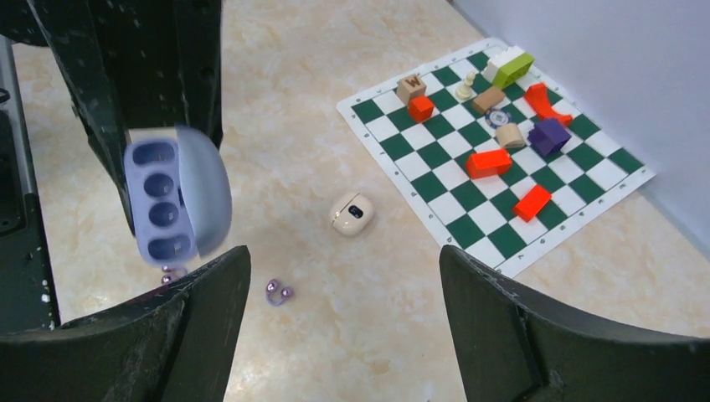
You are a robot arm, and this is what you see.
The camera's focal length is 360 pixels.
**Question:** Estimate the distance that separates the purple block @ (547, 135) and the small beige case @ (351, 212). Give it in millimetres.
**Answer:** approx 293 millimetres

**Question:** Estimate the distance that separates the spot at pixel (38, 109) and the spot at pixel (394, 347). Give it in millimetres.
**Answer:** approx 581 millimetres

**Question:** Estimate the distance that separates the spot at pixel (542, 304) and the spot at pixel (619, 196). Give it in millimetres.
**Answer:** approx 503 millimetres

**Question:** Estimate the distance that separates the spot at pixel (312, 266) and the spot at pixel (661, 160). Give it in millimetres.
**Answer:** approx 485 millimetres

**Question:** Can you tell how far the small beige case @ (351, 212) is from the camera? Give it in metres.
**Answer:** The depth is 0.430 metres.

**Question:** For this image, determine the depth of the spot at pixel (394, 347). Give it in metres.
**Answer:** Estimated at 0.385 metres.

